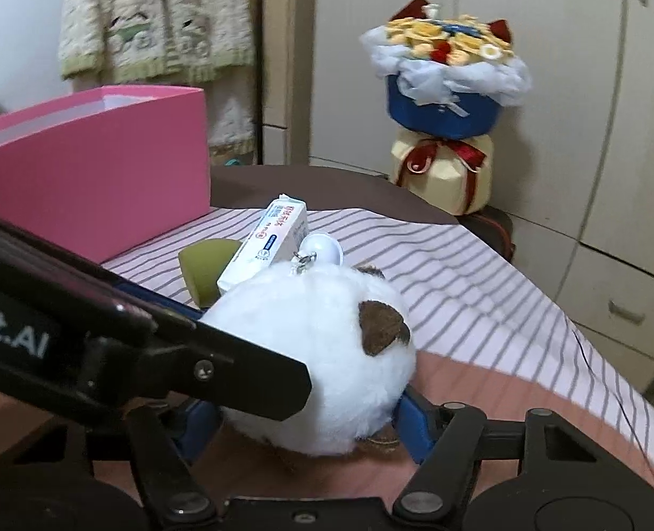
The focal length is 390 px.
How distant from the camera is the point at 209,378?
84 mm

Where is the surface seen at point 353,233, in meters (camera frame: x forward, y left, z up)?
(0.309, -0.021, 0.025)

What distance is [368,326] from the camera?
0.12 m

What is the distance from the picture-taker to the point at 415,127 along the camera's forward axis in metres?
0.62

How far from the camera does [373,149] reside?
0.94 m

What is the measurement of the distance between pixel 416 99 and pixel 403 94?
0.04m

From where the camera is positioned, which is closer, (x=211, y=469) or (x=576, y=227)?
(x=211, y=469)

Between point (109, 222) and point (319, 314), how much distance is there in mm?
214

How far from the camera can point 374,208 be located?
38.8 cm

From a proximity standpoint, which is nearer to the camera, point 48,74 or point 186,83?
point 186,83

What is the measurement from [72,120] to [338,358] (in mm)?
225

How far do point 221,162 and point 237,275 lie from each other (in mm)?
1110

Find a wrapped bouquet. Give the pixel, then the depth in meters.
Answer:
(447, 78), 0.525 meters

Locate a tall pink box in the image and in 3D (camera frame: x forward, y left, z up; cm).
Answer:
[86, 174], at (22.8, 16.1, 6.6)

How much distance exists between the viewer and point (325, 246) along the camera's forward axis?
16.4 cm

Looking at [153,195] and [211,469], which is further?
[153,195]

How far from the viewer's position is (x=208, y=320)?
0.420 feet

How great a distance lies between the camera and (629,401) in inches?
7.52

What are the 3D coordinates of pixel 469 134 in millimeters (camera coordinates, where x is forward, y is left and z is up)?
(594, -233, 217)
